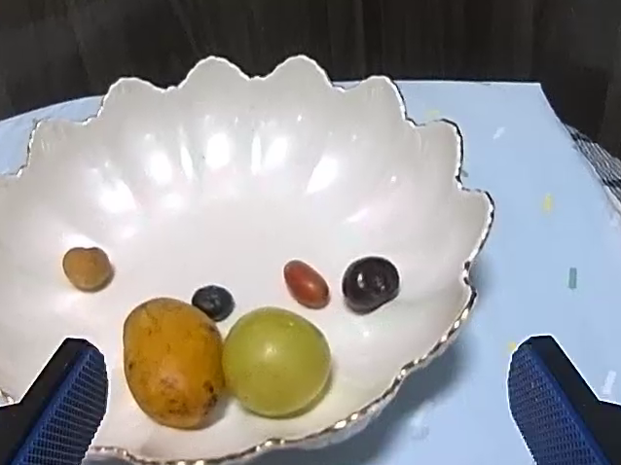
After the wrist spins the camera half a turn around its viewing axis, where would the green round fruit at (276,362) be relative to the mango: left or right?
A. right B. left
B.
Suppose a camera move to centre the brown longan is too large. Which side of centre will the brown longan end up on, left or right?
A. left B. right
B.
In the image, which direction should the mango be nudged to increase its distance from the dark grape at (369,284), left or right?
A. left B. right
A.
Of two statements, 'the brown longan is left of the centre' and 'the brown longan is right of the centre', which is false, the first or the second?
A. the first B. the second
B.
